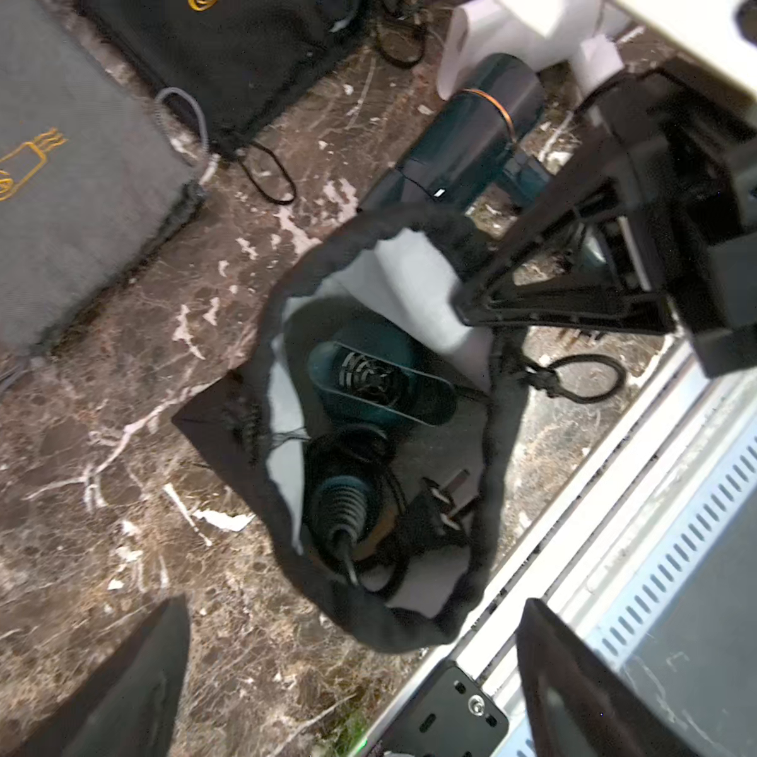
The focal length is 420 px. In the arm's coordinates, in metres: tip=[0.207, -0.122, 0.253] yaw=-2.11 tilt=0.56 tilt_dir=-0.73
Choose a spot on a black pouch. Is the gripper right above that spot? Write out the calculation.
Black pouch: pixel (416, 248)
Going straight down, the gripper lands at: (313, 471)
Gap right in the picture ≈ 0.033 m
Gap up in the picture ≈ 0.103 m
Picture right, in the arm's axes = (cos(yaw), sin(yaw)) = (cos(-2.11), sin(-2.11)) = (-0.513, -0.858)
Picture up, in the arm's axes = (-sin(yaw), cos(yaw)) = (0.858, -0.513)
Move = gap right · picture right + gap up · picture up = 0.033 · (-0.513, -0.858) + 0.103 · (0.858, -0.513) = (0.071, -0.081) m
Goal = tip + move = (0.207, -0.122) + (0.071, -0.081) = (0.278, -0.203) m
Length of the move = √(0.071² + (-0.081)²) = 0.108 m
Lined up (within 0.02 m)? 0.108 ≥ 0.02, so no
